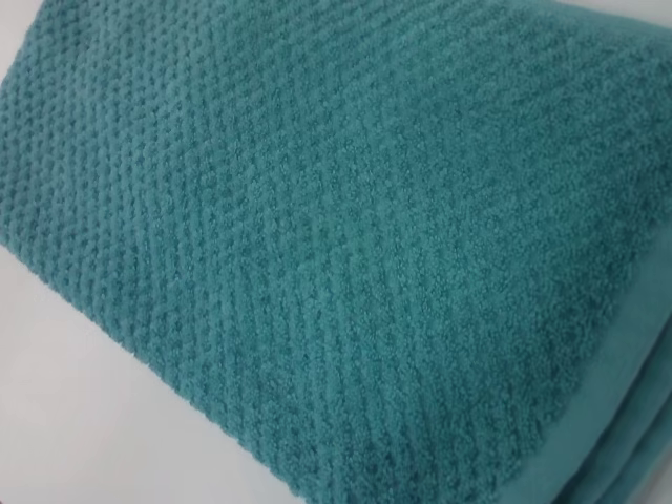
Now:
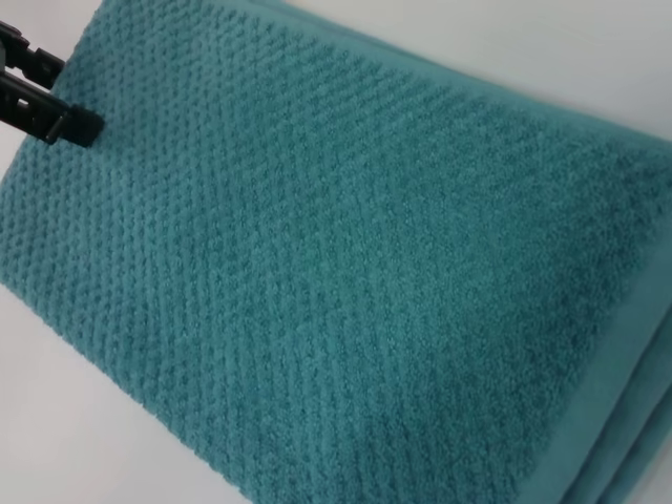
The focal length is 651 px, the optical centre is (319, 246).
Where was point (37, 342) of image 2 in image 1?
[21, 291]
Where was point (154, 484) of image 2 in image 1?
[149, 438]
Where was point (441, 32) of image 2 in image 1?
out of view
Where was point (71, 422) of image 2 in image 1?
[60, 374]
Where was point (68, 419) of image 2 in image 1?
[57, 371]
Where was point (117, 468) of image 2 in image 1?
[109, 422]
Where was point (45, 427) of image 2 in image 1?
[33, 380]
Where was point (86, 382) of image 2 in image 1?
[74, 332]
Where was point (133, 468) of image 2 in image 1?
[127, 422]
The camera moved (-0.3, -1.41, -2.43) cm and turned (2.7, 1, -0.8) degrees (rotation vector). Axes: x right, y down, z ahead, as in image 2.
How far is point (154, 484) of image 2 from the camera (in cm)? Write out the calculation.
In image 1: (149, 438)
Lens distortion: small
With the camera's turn undone = (149, 438) rotated by (-2.7, -1, 0.8) degrees = (131, 470)
Disparity in x = 131 − 154 = -23 px
Pixels from centre = 131 − 319 = -188 px
Depth = (focal length × move right − pixels from centre × move ahead) / disparity = (651 × (-0.3) − (-188) × (-2.43)) / (-23) = (-195.3 − 456.84) / (-23) = -652.14 / (-23) = 28.4 cm
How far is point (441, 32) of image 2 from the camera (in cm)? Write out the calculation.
In image 1: out of view, so can't triangulate
Estimated depth ≈ 26.1 cm
